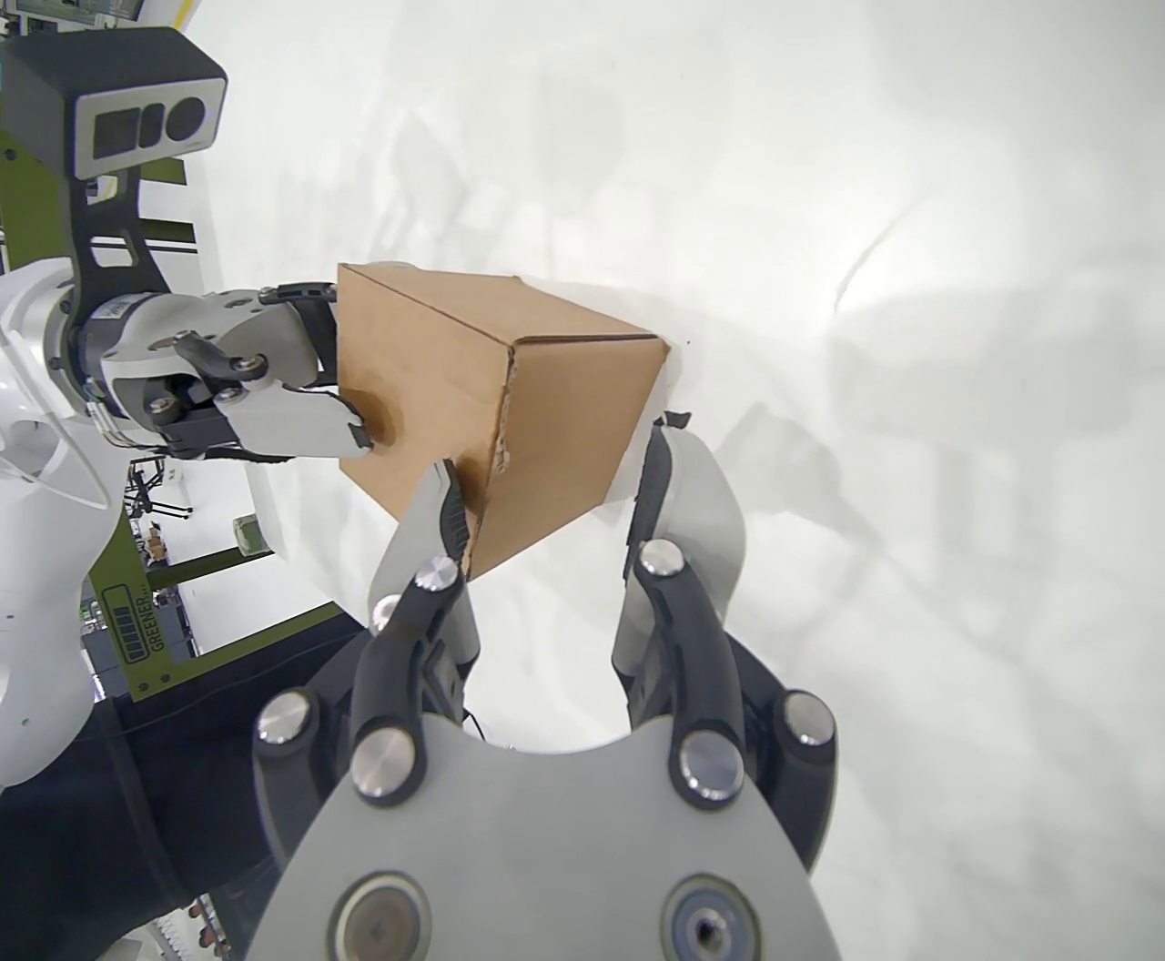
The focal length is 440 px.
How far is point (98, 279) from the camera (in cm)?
17.9
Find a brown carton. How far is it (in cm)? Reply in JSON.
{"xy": [523, 385], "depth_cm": 11.1}
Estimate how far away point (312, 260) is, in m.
0.321
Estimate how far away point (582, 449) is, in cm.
15.3
